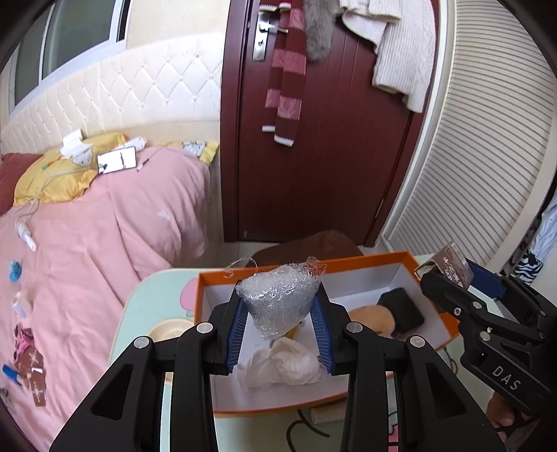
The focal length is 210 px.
Relative to the camera, the tan plush toy at pixel x=374, y=318 sits at a depth of 7.4 inches.
The range from the camera to the orange box at pixel x=205, y=296 is 7.6 inches.
The distance from the camera to the dark brown case at pixel x=402, y=309 minus the distance to the crumpled white tissue at pixel x=279, y=370 comes out to 1.9 inches.
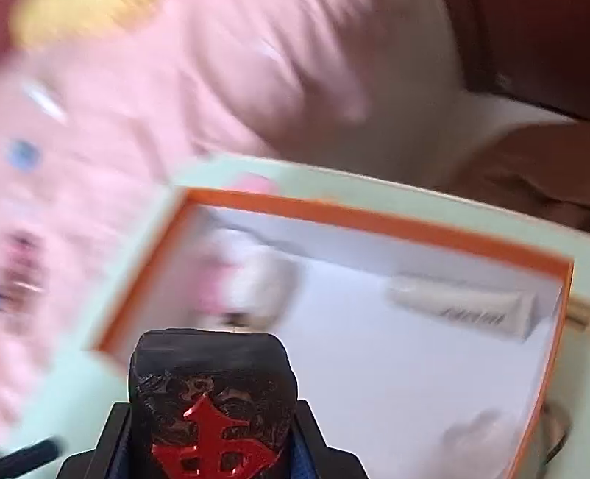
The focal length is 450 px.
Relative to the camera, the black block at pixel x=211, y=449 sits at a depth of 3.8 inches.
The range from the camera to point x=171, y=126 is 20.4 inches.
The distance from the camera to point x=586, y=218 minus the distance to point x=402, y=319 comes out to 9.9 inches.
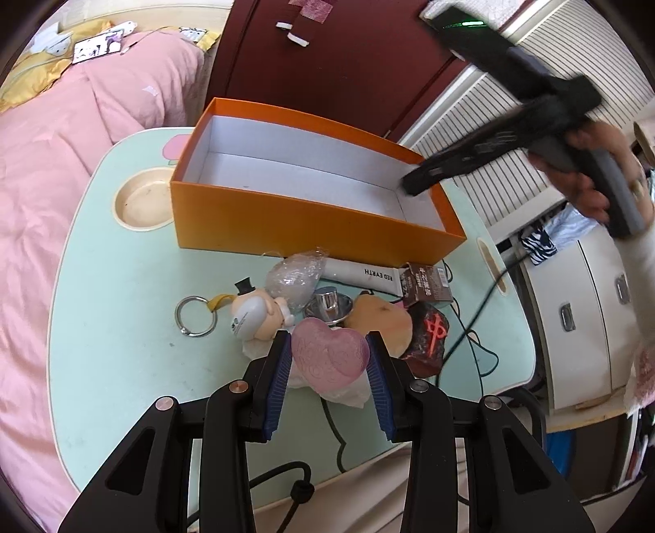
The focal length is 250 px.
Relative to the camera, the mint table at pixel x=119, y=328 sits at a depth of 5.0 inches.
The range from the camera to the white tube at pixel x=362, y=274 is 8.2 inches.
The distance from the camera to the brown packet at pixel x=426, y=284 minus the distance to the dark red block at pixel x=428, y=338 comes out to 1.5 inches.
